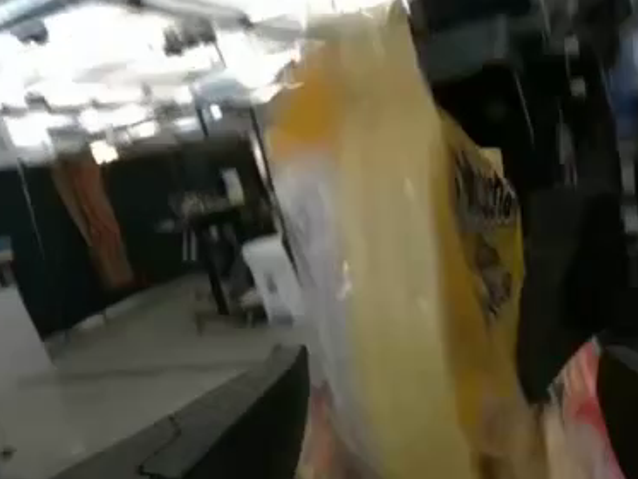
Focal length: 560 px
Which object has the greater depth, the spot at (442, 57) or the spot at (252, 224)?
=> The spot at (252, 224) is the farther one.
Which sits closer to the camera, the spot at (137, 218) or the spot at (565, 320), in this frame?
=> It's the spot at (565, 320).
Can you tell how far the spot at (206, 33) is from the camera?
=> Roughly 16.4 feet from the viewpoint.
